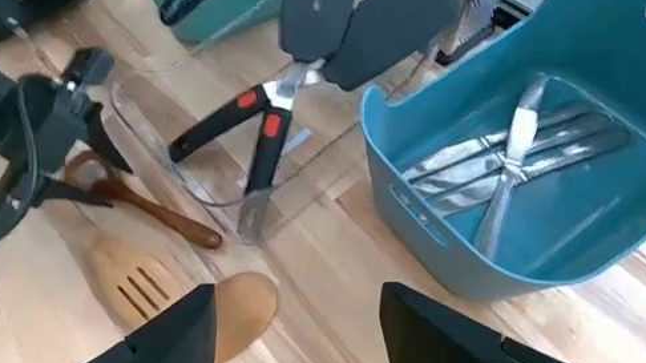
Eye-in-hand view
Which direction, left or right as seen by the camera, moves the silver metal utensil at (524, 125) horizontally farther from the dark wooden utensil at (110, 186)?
right
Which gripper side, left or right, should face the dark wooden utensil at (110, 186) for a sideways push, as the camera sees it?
left
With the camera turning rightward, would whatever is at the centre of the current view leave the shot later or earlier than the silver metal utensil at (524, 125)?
earlier
